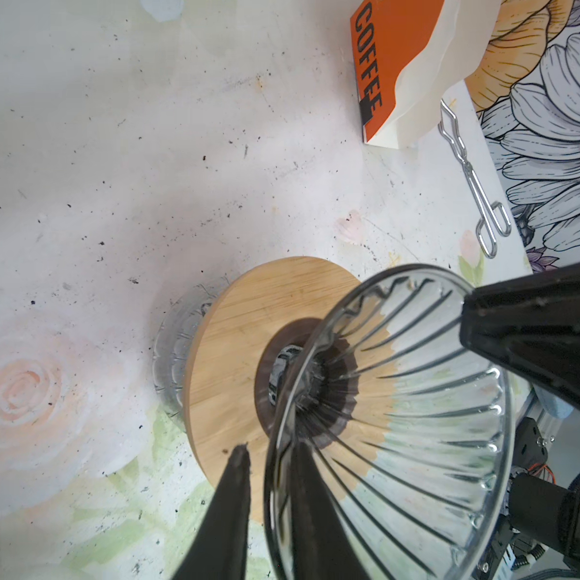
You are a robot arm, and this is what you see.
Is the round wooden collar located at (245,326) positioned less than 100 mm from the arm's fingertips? yes
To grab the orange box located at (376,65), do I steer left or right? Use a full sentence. For alignment with the orange box located at (376,65), the direction of travel is right.
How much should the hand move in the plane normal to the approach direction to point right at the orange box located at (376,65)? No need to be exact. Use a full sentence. To center the orange box located at (376,65) on the tool axis, the gripper moves 10 cm to the right and 12 cm up.
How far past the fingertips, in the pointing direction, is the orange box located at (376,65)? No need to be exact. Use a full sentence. Counting only the direction the gripper points, the orange box located at (376,65) is ahead of the jaw tips by 30 cm.
